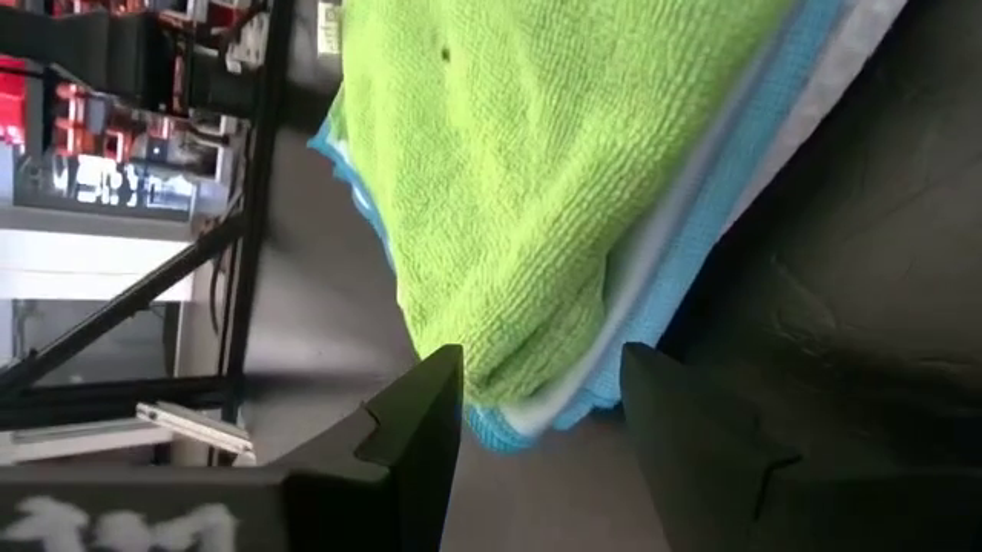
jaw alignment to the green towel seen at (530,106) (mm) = left 2 / up 52
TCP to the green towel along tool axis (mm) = 33
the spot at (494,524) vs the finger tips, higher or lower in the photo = lower
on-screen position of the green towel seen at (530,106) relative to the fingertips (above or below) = above
